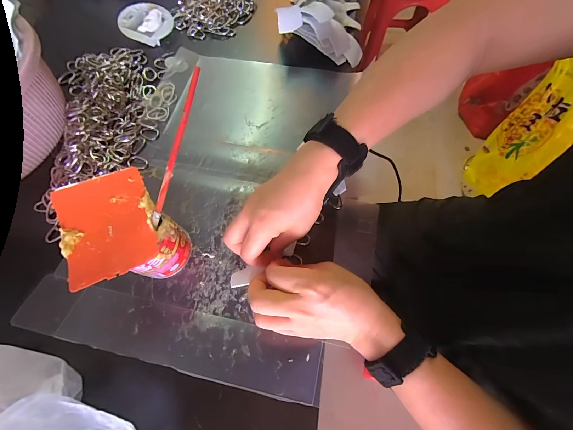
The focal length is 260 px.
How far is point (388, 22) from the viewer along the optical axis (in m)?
1.436

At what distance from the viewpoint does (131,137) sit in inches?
14.43

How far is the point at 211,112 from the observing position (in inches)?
15.09

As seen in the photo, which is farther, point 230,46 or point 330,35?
point 230,46

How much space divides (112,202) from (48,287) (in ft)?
0.431

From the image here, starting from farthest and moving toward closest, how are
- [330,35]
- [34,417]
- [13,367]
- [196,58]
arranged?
1. [196,58]
2. [330,35]
3. [13,367]
4. [34,417]

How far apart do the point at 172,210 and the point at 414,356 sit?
303mm

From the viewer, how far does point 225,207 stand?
322 millimetres

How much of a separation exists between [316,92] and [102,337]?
1.366 ft

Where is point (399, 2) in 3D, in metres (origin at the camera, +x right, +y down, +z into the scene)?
(0.483, -0.907, 1.099)

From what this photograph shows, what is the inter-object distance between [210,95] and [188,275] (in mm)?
271

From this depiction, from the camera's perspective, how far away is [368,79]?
0.231 metres

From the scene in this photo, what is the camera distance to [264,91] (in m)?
0.397

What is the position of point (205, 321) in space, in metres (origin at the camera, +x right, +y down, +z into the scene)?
(-0.085, 0.113, 0.273)

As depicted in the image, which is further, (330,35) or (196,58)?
(196,58)

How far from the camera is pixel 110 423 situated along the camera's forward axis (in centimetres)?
20.7

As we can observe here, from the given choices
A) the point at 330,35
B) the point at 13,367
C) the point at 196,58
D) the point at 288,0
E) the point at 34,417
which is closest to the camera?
the point at 34,417

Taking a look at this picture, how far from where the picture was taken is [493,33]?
20.7 centimetres

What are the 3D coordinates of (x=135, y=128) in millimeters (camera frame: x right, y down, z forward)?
(-218, -126, 373)

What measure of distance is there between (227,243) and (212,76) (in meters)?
0.286

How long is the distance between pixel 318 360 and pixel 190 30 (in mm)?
550

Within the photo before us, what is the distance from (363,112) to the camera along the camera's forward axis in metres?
0.230

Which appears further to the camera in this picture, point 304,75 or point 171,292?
point 304,75
